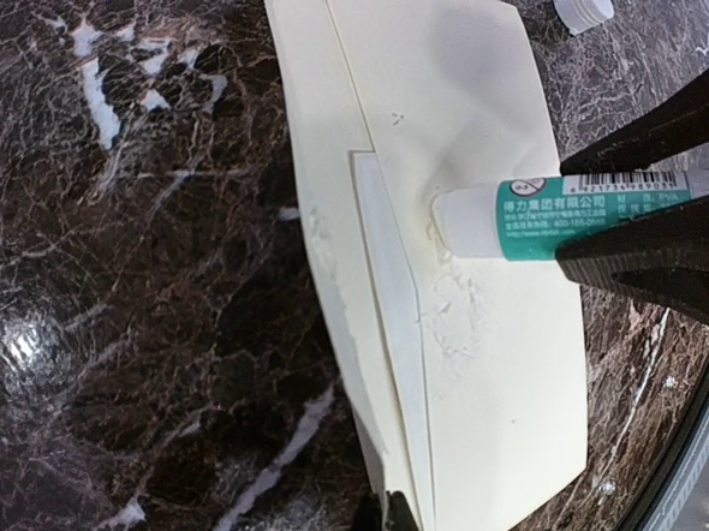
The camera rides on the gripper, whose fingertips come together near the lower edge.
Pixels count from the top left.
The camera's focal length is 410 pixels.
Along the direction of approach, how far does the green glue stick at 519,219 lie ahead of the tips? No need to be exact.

4 cm.

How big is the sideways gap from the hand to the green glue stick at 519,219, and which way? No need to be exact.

Right by 3 cm.

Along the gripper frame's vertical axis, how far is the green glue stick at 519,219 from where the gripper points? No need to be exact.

Up by 6 cm.

